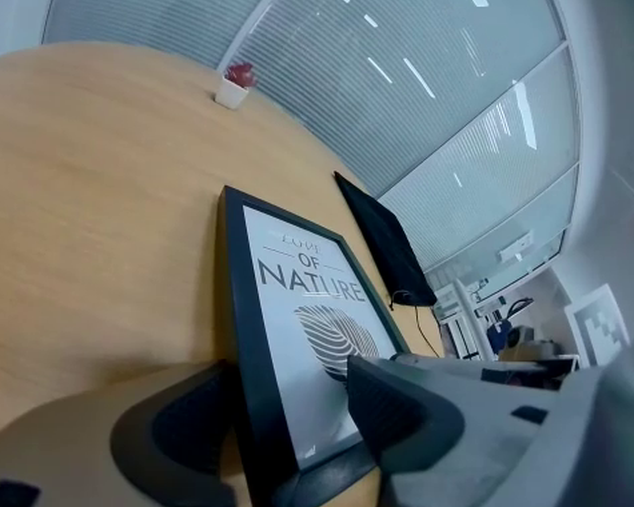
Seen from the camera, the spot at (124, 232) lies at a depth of 8.9 cm.
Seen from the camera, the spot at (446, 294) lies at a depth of 144.1 cm.
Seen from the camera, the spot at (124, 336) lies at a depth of 6.5 cm.
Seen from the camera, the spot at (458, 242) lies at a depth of 168.5 cm.
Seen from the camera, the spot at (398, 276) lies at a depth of 33.9 cm.
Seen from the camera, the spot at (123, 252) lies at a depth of 8.4 cm.
